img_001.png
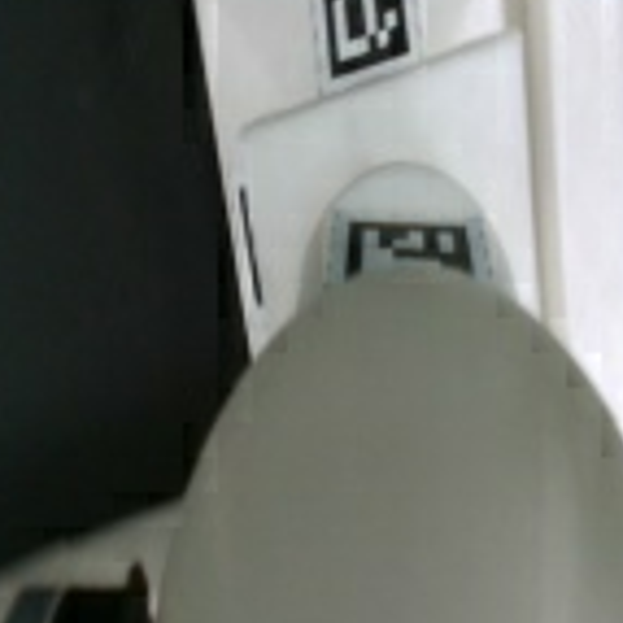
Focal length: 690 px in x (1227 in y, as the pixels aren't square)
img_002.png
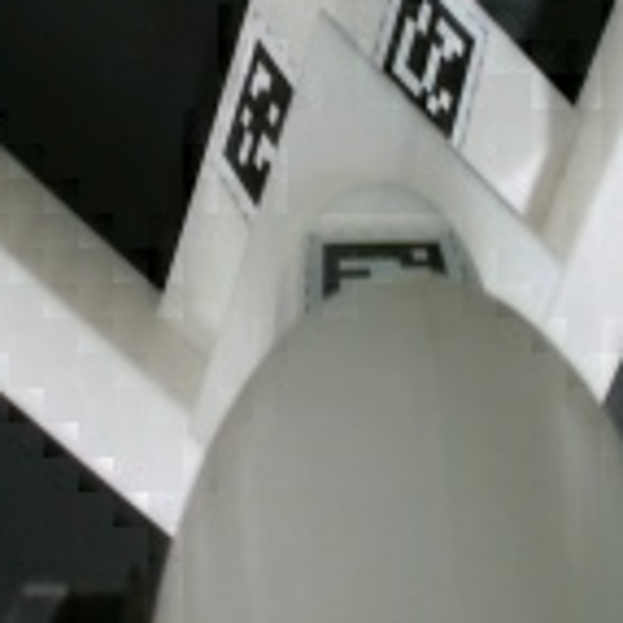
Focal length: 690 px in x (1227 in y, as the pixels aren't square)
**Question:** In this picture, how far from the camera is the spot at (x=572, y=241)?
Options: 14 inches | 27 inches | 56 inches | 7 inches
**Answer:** 7 inches

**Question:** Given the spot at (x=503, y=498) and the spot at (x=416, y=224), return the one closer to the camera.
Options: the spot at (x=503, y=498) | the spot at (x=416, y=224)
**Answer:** the spot at (x=503, y=498)

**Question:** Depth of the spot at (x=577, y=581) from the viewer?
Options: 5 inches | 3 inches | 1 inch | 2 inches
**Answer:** 3 inches

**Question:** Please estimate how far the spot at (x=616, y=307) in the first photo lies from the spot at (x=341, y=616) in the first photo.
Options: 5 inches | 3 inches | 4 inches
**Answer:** 5 inches

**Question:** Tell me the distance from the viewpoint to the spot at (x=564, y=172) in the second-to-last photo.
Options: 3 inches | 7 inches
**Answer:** 7 inches

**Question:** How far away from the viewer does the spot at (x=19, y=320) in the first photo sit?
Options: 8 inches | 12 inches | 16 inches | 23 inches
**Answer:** 8 inches

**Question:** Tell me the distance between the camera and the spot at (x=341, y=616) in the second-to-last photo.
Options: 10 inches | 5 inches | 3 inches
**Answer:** 3 inches

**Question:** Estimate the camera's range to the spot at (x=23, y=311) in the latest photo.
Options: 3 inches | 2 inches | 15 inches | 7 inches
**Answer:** 7 inches

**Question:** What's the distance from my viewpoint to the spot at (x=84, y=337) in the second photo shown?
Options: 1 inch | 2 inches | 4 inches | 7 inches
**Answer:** 7 inches

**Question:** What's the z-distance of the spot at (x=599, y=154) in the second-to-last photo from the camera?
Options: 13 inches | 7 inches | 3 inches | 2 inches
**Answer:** 7 inches

